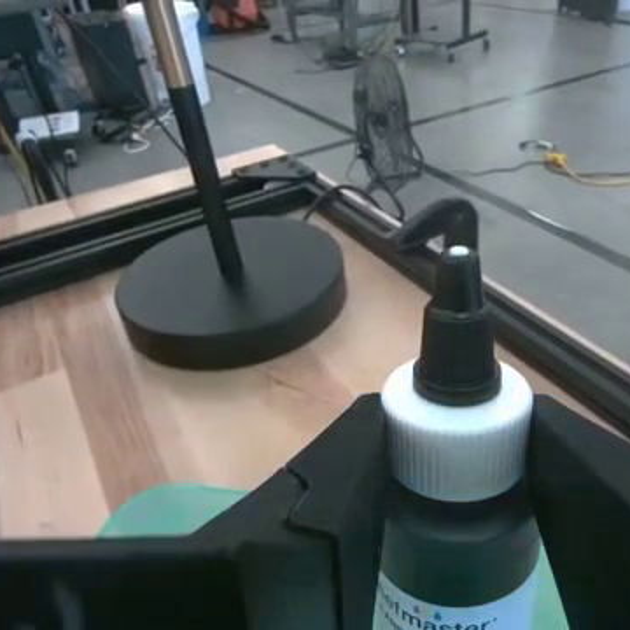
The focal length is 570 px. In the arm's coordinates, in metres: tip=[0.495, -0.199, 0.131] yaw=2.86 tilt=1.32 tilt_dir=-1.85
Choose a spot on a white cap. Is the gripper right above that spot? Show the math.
White cap: pixel (455, 445)
Where the gripper would land: (455, 415)
Offset right in the image ≈ -0.002 m
Offset up in the image ≈ -0.016 m
Image right, in the arm's axes = (cos(yaw), sin(yaw)) = (cos(2.86), sin(2.86)) = (-0.961, 0.278)
Image up, in the arm's axes = (-sin(yaw), cos(yaw)) = (-0.278, -0.961)
Move = offset right * image right + offset up * image up = -0.002 * (-0.961, 0.278) + (-0.016) * (-0.278, -0.961) = (0.006, 0.015) m
Target = tip + move = (0.495, -0.199) + (0.006, 0.015) = (0.501, -0.184) m
Distance to move = sqrt(0.006^2 + 0.015^2) = 0.016 m
Lined up (within 0.02 m)? 0.016 < 0.02, so yes
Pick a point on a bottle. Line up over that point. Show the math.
Bottle: pixel (459, 559)
Where the gripper would land: (455, 415)
Offset right in the image ≈ 0.000 m
Offset up in the image ≈ -0.024 m
Image right, in the arm's axes = (cos(yaw), sin(yaw)) = (cos(2.86), sin(2.86)) = (-0.961, 0.278)
Image up, in the arm's axes = (-sin(yaw), cos(yaw)) = (-0.278, -0.961)
Move = offset right * image right + offset up * image up = 0.000 * (-0.961, 0.278) + (-0.024) * (-0.278, -0.961) = (0.007, 0.023) m
Target = tip + move = (0.495, -0.199) + (0.007, 0.023) = (0.502, -0.176) m
Distance to move = sqrt(0.007^2 + 0.023^2) = 0.024 m
Already lined up (within 0.02 m)? 0.024 >= 0.02, so no
